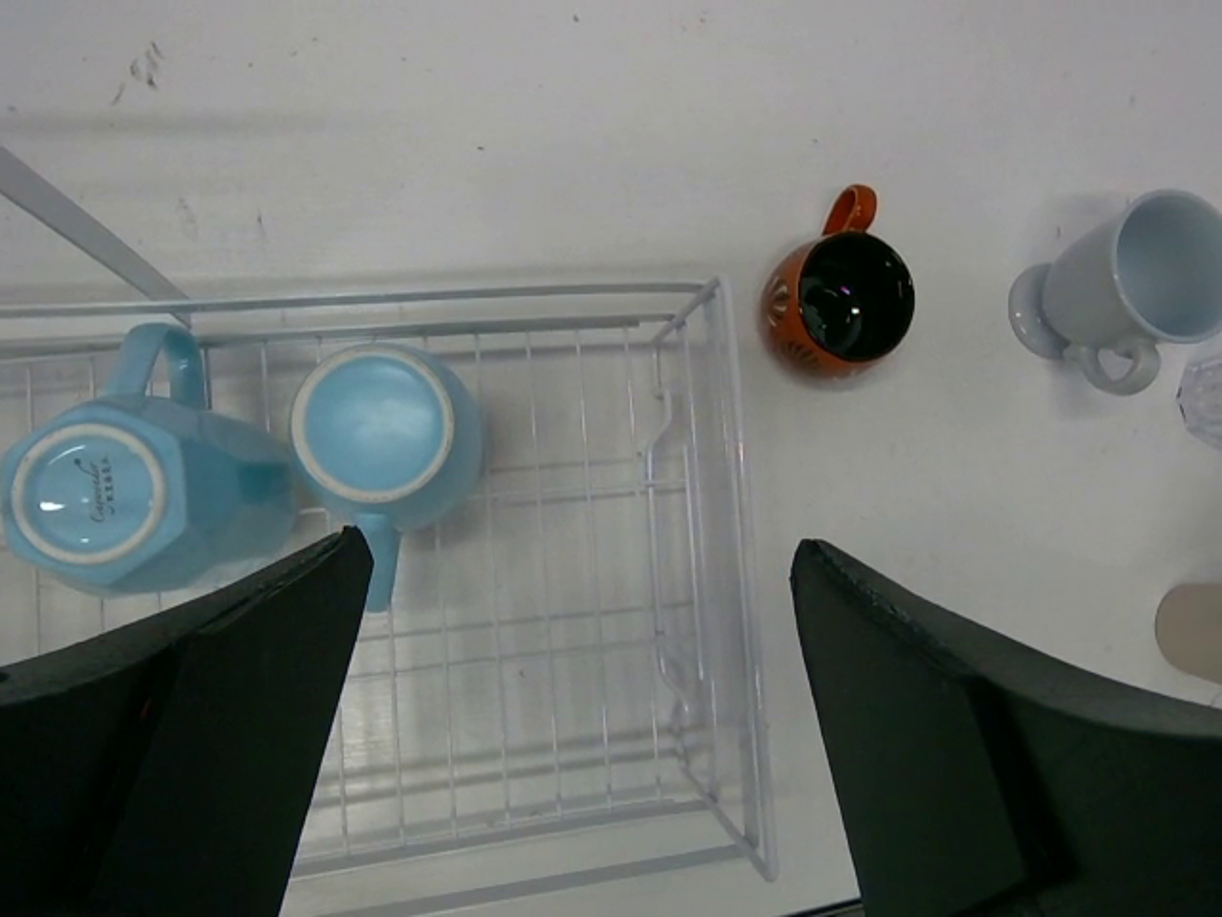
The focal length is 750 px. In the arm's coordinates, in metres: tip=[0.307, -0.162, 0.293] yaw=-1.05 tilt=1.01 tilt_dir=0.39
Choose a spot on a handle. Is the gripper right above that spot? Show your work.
Handle: at (155, 339)
Going straight down, the gripper lands at: (498, 549)
Offset right in the picture ≈ -0.147 m
Offset up in the picture ≈ 0.085 m
Picture right, in the arm's axes = (cos(yaw), sin(yaw)) = (cos(-1.05), sin(-1.05)) = (0.498, -0.867)
Picture up, in the arm's axes = (-sin(yaw), cos(yaw)) = (0.867, 0.498)
Move = offset right × picture right + offset up × picture up = -0.147 × (0.498, -0.867) + 0.085 × (0.867, 0.498) = (0.000, 0.170) m
New position = tip + move = (0.307, -0.162) + (0.000, 0.170) = (0.307, 0.008) m
Distance to move = √(0.000² + 0.170²) = 0.170 m
Lined up (within 0.02 m)? 0.170 ≥ 0.02, so no
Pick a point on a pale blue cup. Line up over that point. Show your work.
Pale blue cup: at (384, 428)
Going straight down, the gripper lands at: (498, 549)
Offset right in the picture ≈ -0.050 m
Offset up in the picture ≈ 0.044 m
Picture right, in the arm's axes = (cos(yaw), sin(yaw)) = (cos(-1.05), sin(-1.05)) = (0.498, -0.867)
Picture up, in the arm's axes = (-sin(yaw), cos(yaw)) = (0.867, 0.498)
Move = offset right × picture right + offset up × picture up = -0.050 × (0.498, -0.867) + 0.044 × (0.867, 0.498) = (0.013, 0.065) m
New position = tip + move = (0.307, -0.162) + (0.013, 0.065) = (0.320, -0.097) m
Distance to move = √(0.013² + 0.065²) = 0.066 m
Lined up to begin with (within 0.02 m)? 0.066 ≥ 0.02, so no
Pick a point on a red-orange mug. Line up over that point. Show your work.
Red-orange mug: at (837, 300)
Going straight down, the gripper lands at: (498, 549)
Offset right in the picture ≈ 0.200 m
Offset up in the picture ≈ 0.153 m
Picture right, in the arm's axes = (cos(yaw), sin(yaw)) = (cos(-1.05), sin(-1.05)) = (0.498, -0.867)
Picture up, in the arm's axes = (-sin(yaw), cos(yaw)) = (0.867, 0.498)
Move = offset right × picture right + offset up × picture up = 0.200 × (0.498, -0.867) + 0.153 × (0.867, 0.498) = (0.232, -0.097) m
New position = tip + move = (0.307, -0.162) + (0.232, -0.097) = (0.539, -0.259) m
Distance to move = √(0.232² + (-0.097)²) = 0.251 m
Lined up to begin with (within 0.02 m)? 0.251 ≥ 0.02, so no
